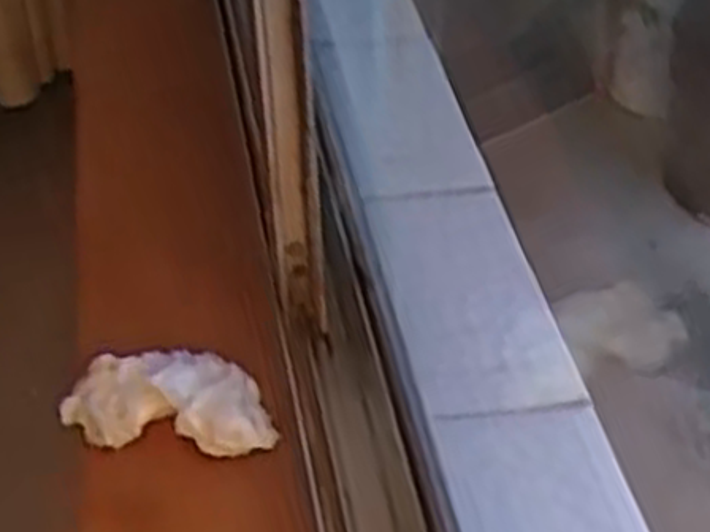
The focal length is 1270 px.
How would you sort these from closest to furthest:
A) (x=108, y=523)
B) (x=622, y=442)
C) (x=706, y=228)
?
1. (x=108, y=523)
2. (x=622, y=442)
3. (x=706, y=228)

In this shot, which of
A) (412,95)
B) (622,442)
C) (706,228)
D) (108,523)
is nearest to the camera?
(108,523)

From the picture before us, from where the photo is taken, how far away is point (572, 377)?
0.691 m

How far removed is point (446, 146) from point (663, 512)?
3.583ft

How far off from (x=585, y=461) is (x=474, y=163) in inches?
9.90

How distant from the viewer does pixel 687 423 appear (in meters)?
1.791

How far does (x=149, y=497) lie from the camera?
65.5 centimetres

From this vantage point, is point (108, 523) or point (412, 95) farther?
point (412, 95)

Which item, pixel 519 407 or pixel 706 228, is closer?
pixel 519 407

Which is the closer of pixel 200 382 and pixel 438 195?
pixel 200 382

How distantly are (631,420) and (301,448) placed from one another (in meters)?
1.211

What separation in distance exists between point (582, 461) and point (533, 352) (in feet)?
0.233

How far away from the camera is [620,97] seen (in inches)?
91.17

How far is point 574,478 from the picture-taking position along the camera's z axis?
645 mm

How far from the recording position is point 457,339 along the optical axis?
72.0 centimetres

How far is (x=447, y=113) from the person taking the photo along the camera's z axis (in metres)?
0.799

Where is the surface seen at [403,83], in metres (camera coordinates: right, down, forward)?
(0.029, -0.110, 0.772)

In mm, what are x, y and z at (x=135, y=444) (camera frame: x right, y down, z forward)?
(-115, 94, 664)

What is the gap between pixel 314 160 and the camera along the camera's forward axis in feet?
2.185

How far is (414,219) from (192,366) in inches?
9.73

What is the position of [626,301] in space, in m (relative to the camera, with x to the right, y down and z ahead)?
(0.151, 0.020, 0.718)

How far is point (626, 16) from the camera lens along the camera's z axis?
2172mm

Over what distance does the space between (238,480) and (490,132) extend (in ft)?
5.673
